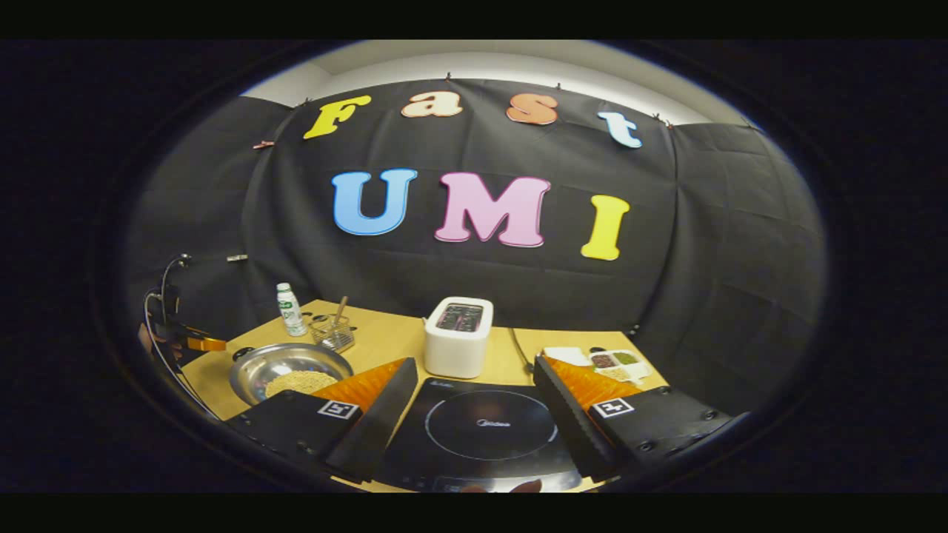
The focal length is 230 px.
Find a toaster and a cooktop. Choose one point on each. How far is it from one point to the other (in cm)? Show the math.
Toaster: pixel (458, 337), depth ≈ 38.6 cm
Cooktop: pixel (489, 429), depth ≈ 26.2 cm
Gap across the image ≈ 14.9 cm
Depth gap = 38.6 − 26.2 = 12.4 cm
Distance = √(gap across the image² + depth gap²) = √(14.9² + 12.4²) = 19.4 cm
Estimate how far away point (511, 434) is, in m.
0.252
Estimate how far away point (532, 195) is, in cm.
62.8
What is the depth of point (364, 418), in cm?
6.6
